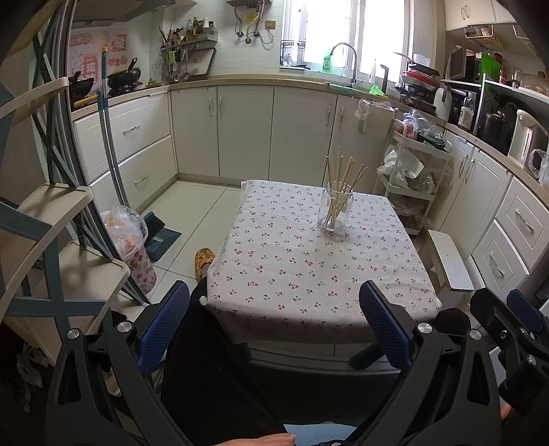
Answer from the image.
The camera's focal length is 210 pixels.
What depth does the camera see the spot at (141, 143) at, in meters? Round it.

Approximately 1.07 meters.

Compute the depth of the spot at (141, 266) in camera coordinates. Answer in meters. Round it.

0.74 meters, roughly.

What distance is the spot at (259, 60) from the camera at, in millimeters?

Its depth is about 1377 millimeters.

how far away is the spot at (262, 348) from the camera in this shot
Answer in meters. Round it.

Around 0.68 meters.

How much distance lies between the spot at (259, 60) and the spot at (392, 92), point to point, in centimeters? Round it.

Estimated: 113 centimeters.

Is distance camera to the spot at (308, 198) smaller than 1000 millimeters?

yes

